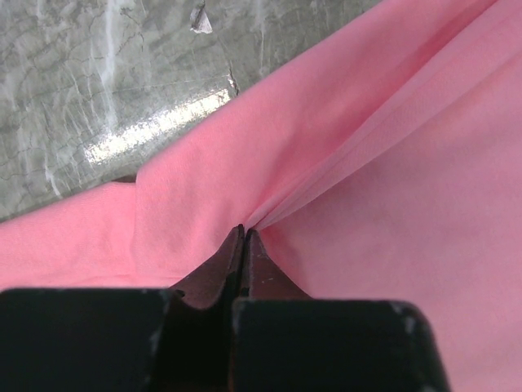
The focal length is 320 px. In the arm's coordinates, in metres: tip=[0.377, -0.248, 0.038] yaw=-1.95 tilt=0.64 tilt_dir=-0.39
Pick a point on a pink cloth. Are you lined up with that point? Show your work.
Pink cloth: pixel (370, 158)
Spot straight below the gripper: (248, 226)
Error right in the image ≈ 0.059 m
Error up in the image ≈ 0.034 m
Image right, in the arm's axes = (cos(yaw), sin(yaw)) = (cos(-1.95), sin(-1.95)) = (-0.370, -0.929)
Image up, in the arm's axes = (-sin(yaw), cos(yaw)) = (0.929, -0.370)
Move = error right * image right + error up * image up = 0.059 * (-0.370, -0.929) + 0.034 * (0.929, -0.370) = (0.010, -0.067) m
Target = tip + move = (0.377, -0.248) + (0.010, -0.067) = (0.387, -0.315) m
Distance to move = sqrt(0.010^2 + (-0.067)^2) = 0.068 m
Lined up (within 0.02 m)? 0.068 >= 0.02, so no
